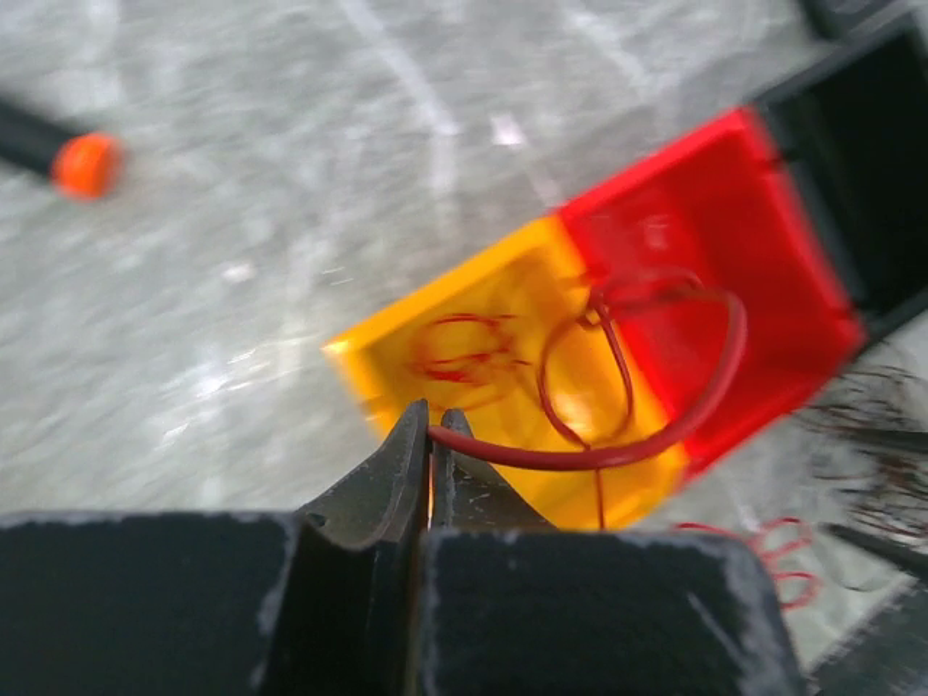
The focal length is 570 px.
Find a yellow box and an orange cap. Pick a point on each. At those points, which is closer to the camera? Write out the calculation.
Yellow box: pixel (458, 344), depth ≈ 33.6 cm
Orange cap: pixel (84, 167), depth ≈ 27.3 cm
Comparison: 27.3 < 33.6
Closer to the camera: orange cap
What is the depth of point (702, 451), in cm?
32.3
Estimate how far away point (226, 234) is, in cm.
31.4
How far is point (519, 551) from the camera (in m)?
0.03
